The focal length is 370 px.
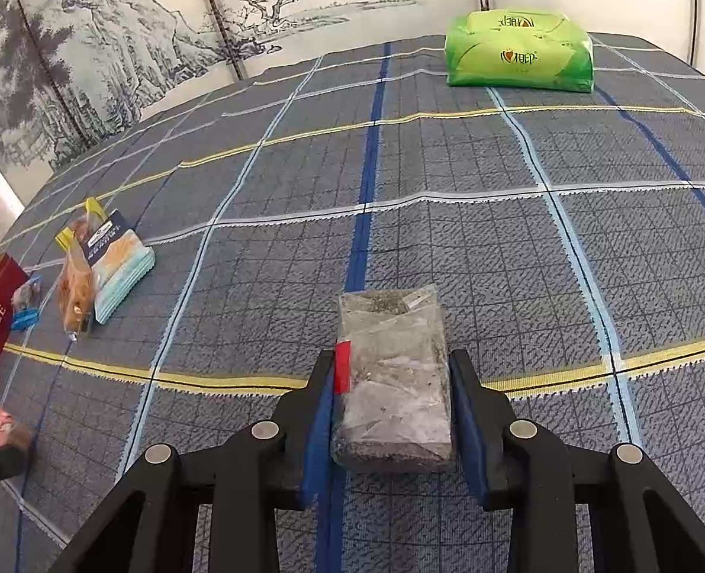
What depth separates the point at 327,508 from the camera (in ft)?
0.352

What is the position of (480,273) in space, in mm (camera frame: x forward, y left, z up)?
(152, -56, 6)

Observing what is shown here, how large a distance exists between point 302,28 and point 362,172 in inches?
20.60

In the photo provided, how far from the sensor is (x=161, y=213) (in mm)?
273

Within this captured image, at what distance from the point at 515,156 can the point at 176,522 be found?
236 millimetres

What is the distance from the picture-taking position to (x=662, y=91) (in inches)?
8.67

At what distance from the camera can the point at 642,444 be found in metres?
0.086

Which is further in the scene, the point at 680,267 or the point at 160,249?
the point at 160,249

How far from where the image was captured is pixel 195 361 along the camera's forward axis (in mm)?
164

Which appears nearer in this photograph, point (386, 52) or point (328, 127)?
point (328, 127)

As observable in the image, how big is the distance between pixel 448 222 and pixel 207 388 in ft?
0.463

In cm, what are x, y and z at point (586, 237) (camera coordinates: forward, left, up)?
(14.7, -11.1, 2.2)

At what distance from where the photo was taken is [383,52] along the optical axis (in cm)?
42.0

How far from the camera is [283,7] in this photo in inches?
20.35

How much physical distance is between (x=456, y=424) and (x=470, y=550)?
0.044 meters

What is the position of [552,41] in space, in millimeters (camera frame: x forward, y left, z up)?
(221, -164, 207)

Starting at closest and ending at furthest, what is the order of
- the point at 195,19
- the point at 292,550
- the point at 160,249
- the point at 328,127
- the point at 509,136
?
the point at 292,550 < the point at 509,136 < the point at 160,249 < the point at 328,127 < the point at 195,19

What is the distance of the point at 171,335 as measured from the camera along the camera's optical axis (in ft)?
0.589

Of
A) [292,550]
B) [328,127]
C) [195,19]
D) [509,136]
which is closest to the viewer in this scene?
[292,550]

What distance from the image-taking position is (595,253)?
14.0cm

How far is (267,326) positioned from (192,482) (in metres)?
0.100

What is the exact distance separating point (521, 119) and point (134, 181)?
402 millimetres

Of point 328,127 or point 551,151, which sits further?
point 328,127
